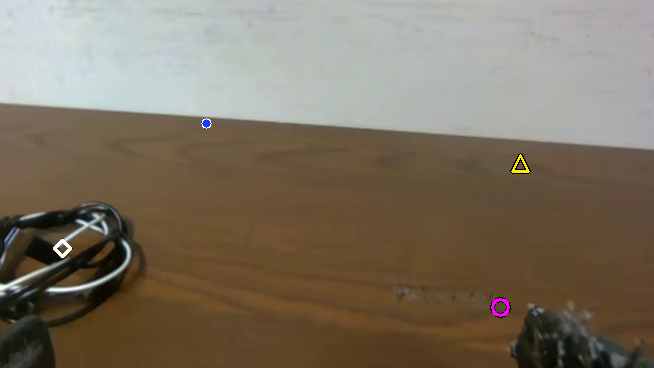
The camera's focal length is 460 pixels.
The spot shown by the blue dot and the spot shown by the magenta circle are 438 mm apart.
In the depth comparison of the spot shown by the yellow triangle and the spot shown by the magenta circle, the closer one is the spot shown by the magenta circle.
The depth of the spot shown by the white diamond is 377 mm.
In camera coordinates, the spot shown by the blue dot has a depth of 628 mm.
